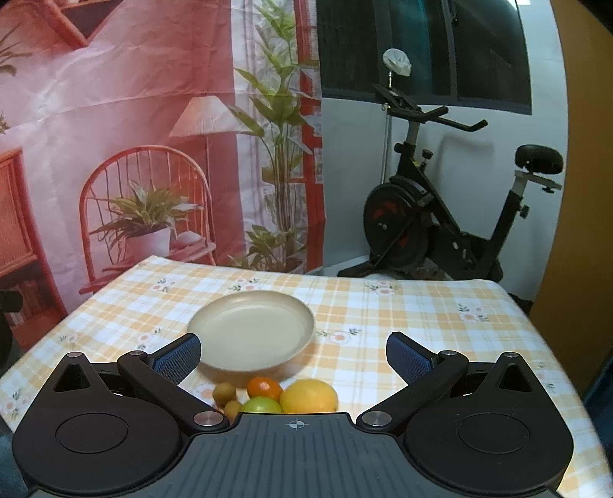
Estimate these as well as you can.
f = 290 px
Give me the range from the camera to the plate at pixel <253, 330>. Answer in cm. 44.2 cm.
Give me the range from the camera to the surface at <284, 186>. Answer in cm. 102.8 cm.
Give me the range from the camera to the surface at <523, 343>. Answer in cm. 34.8 cm.
Give me the range from the camera to the surface at <338, 282>. Answer in cm. 58.2 cm.
Give me the range from the camera to the surface at <204, 190>. Answer in cm. 83.5 cm.
